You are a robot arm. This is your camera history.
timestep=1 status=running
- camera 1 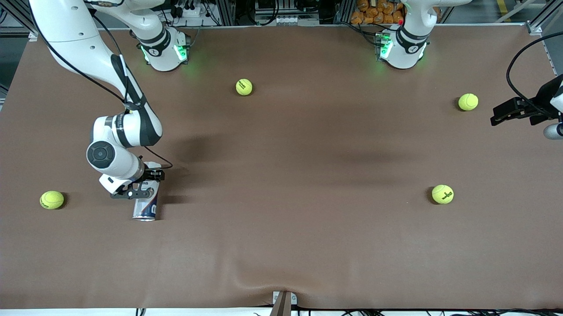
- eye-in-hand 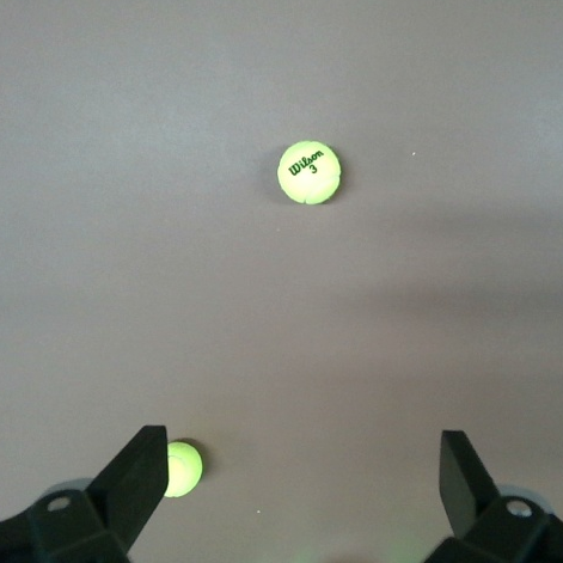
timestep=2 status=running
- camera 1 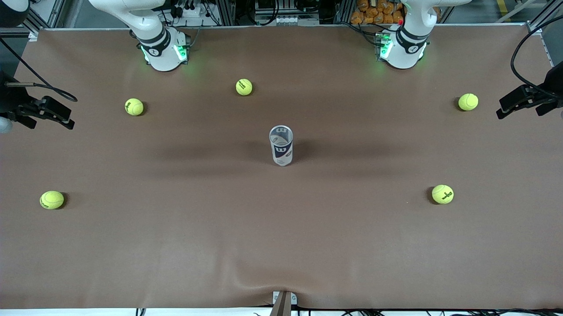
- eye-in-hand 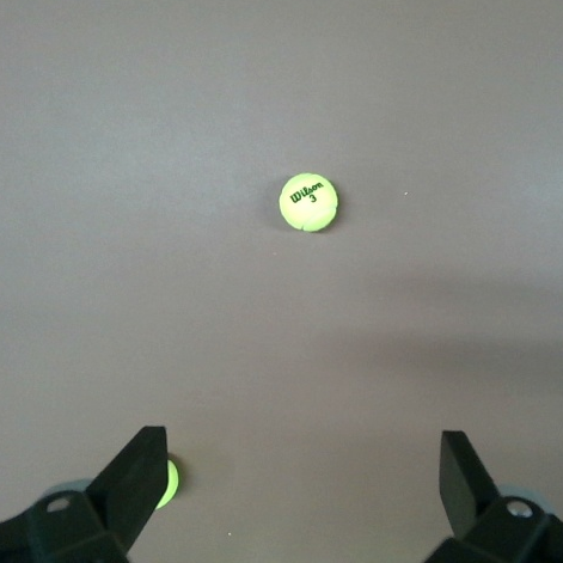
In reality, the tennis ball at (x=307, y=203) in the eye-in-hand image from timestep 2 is 6.9 cm wide.
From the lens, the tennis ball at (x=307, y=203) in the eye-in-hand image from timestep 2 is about 52.7 cm away.
